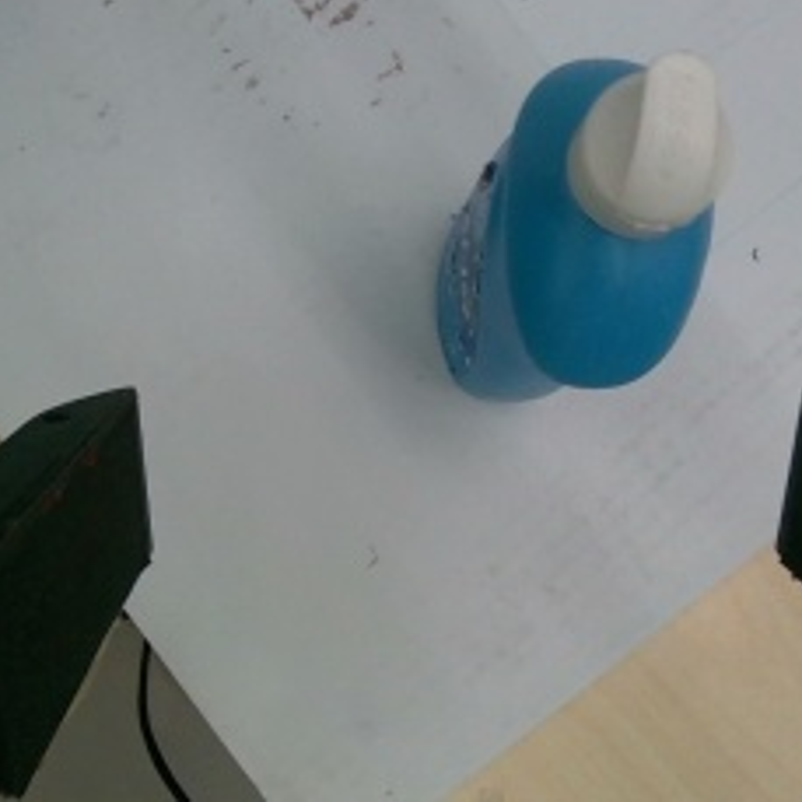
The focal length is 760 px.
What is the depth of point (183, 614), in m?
0.335
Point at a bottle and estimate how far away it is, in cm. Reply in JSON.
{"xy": [579, 232], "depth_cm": 17.7}
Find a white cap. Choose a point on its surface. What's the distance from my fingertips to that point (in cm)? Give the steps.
Where the fingertips would meet: pixel (450, 439), depth ≈ 11.2 cm
White cap: pixel (653, 145), depth ≈ 15.3 cm
Ahead = object depth - fingertip depth = 15.3 - 11.2 = 4.1 cm
Right of the fingertips ≈ 4.4 cm
Down from the fingertips ≈ -5.6 cm
Straight-line distance = √(ahead² + right² + down²) = √(4.1² + 4.4² + (-5.6)²) = 8.2 cm
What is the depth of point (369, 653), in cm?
33.8
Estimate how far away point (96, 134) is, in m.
0.342
